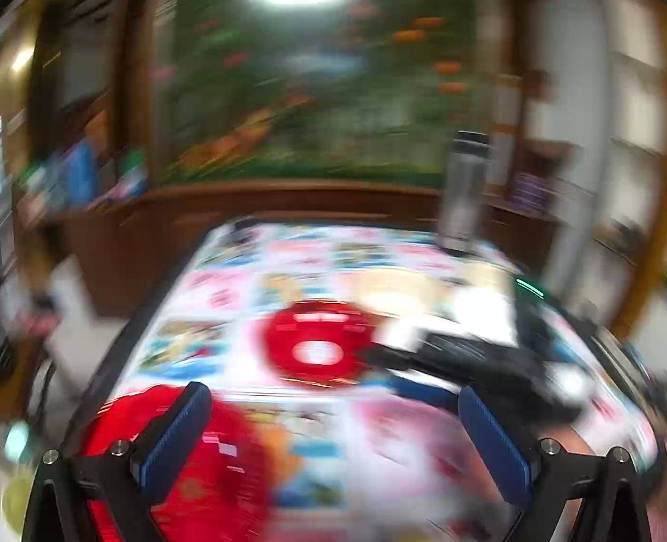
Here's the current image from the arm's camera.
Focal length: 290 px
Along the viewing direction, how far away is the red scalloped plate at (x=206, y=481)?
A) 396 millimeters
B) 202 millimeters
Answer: B) 202 millimeters
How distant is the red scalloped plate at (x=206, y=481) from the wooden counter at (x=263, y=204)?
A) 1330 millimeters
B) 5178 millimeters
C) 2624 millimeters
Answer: A) 1330 millimeters
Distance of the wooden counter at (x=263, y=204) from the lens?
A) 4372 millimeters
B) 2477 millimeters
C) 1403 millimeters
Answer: C) 1403 millimeters
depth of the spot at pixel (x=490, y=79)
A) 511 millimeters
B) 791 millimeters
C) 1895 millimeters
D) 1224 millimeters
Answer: D) 1224 millimeters
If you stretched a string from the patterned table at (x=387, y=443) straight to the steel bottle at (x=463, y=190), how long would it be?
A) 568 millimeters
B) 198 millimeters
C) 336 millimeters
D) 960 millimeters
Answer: A) 568 millimeters
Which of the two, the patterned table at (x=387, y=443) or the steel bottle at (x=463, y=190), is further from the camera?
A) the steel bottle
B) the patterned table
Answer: A) the steel bottle
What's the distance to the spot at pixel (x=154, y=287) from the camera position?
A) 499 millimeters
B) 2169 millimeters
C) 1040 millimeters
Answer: A) 499 millimeters
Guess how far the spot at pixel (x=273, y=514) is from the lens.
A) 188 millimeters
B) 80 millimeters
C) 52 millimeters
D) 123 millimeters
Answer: A) 188 millimeters
